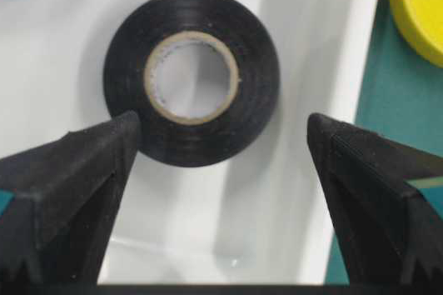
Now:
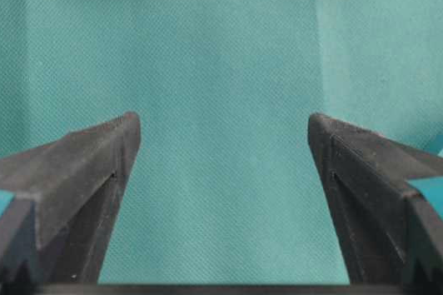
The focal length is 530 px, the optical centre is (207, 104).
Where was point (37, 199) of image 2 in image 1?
on the gripper
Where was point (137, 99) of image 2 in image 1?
out of view
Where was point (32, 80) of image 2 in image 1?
hidden
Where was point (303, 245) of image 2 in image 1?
out of view
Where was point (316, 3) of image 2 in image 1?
out of view
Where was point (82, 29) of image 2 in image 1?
[425, 125]
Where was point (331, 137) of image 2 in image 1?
on the gripper
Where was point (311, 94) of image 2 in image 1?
out of view
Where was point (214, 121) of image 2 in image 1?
out of view
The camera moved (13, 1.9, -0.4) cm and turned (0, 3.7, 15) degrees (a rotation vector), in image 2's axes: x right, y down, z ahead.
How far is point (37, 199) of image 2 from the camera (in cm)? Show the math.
In image 1: it moves with the camera, so can't triangulate
Estimated depth: about 9.2 cm
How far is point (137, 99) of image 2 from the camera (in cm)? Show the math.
In image 1: out of view, so can't triangulate
Estimated depth: about 22.9 cm
